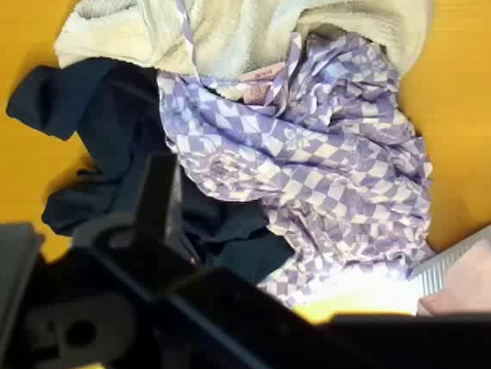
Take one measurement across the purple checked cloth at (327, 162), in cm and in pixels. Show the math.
Actual size: about 20.4 cm
Endpoints: (211, 195), (419, 137)
Apparent size = sqrt((419 - 211)^2 + (195 - 137)^2) = 216 px
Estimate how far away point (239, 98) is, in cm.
54.6
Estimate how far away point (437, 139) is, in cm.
61.2
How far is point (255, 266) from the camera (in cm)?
66.7
